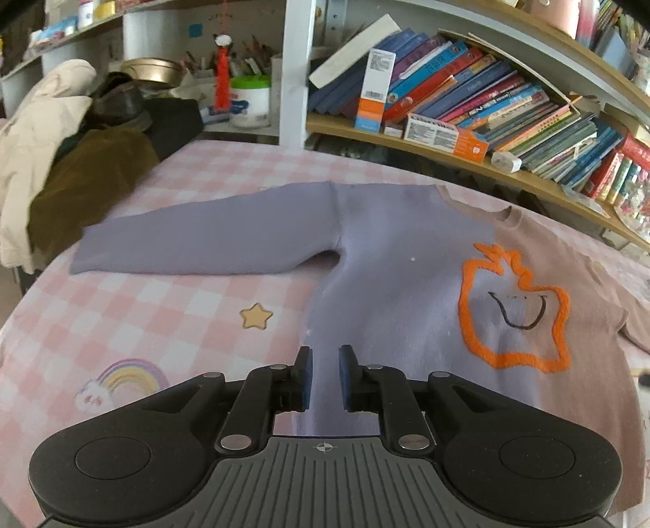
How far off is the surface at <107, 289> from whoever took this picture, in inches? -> Close to 9 inches.
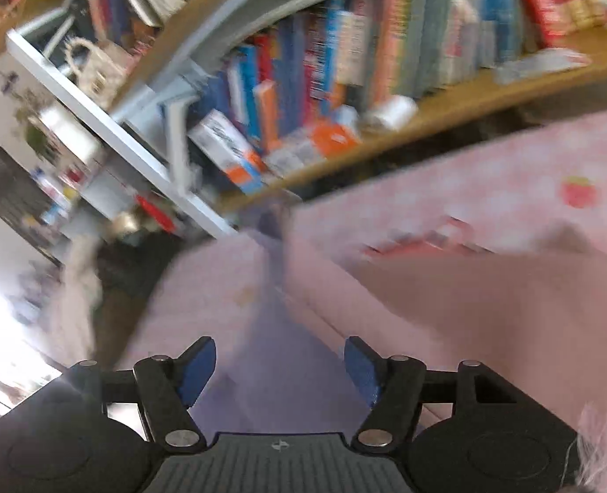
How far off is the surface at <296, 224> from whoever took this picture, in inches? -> Close to 18 inches.
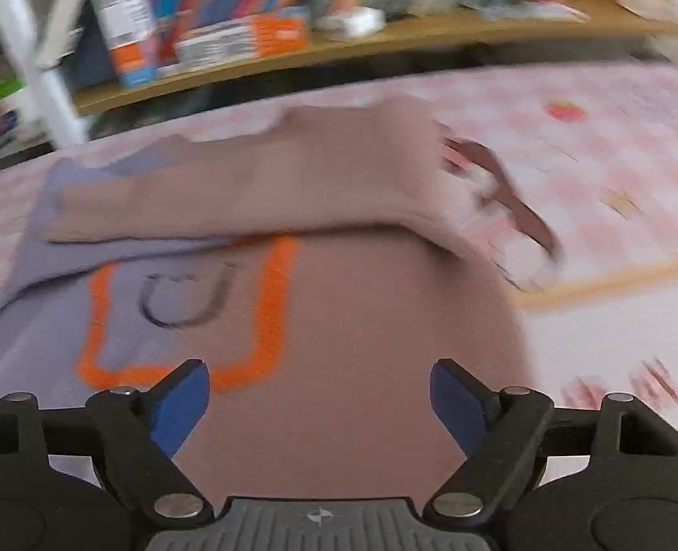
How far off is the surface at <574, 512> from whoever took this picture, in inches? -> Close to 2 inches.
